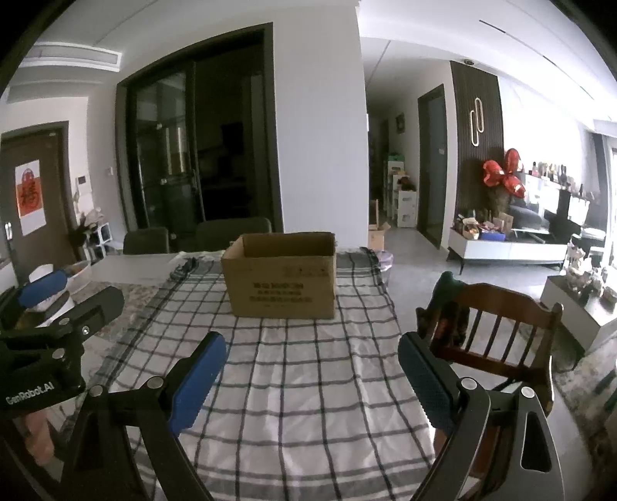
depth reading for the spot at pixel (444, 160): 7.9 ft
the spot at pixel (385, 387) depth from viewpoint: 1.1 ft
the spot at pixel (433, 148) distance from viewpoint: 8.8 ft
